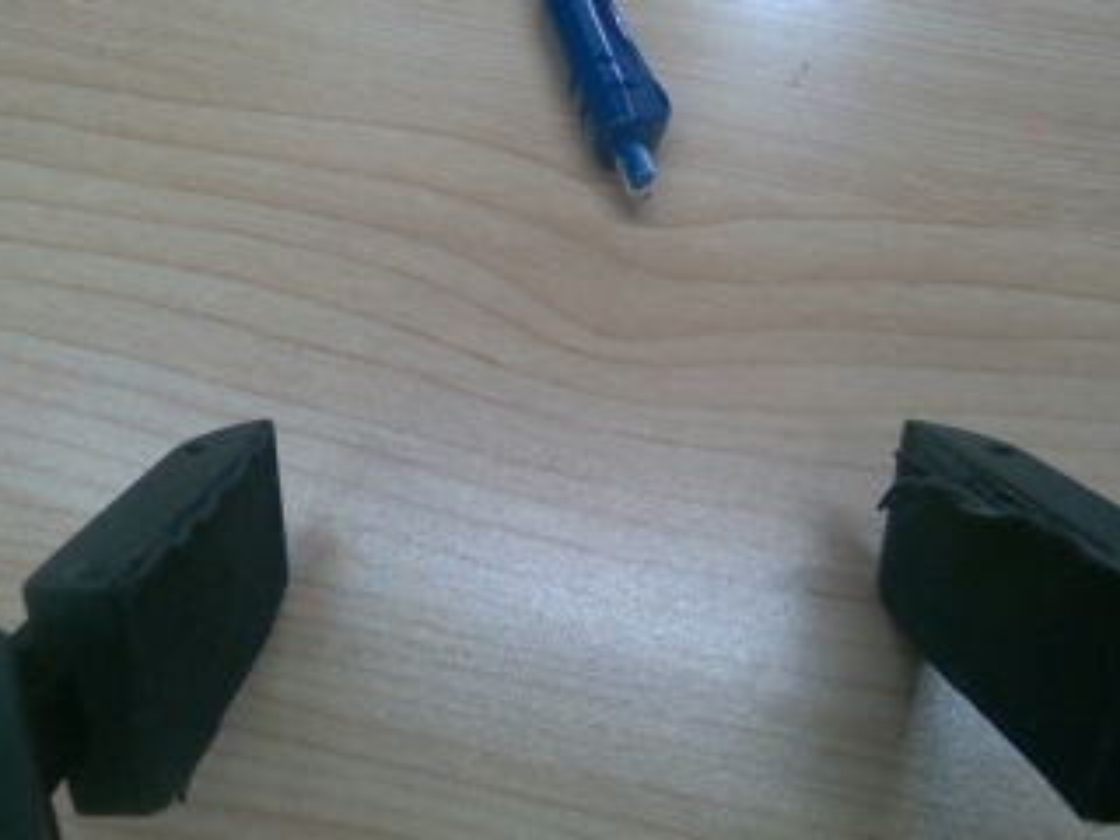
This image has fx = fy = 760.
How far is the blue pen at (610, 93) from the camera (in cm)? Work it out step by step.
True span ≈ 1.3 cm
Edges: (583, 103), (652, 78)
Span in the image = sqrt((652 - 583)^2 + (103 - 78)^2) = 73 px
Depth = focal length * true span / span in the image = 760 * 1.3 / 73 = 13.5 cm
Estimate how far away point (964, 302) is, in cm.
12.3
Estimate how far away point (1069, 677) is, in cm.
6.4
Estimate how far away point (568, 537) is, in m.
0.105
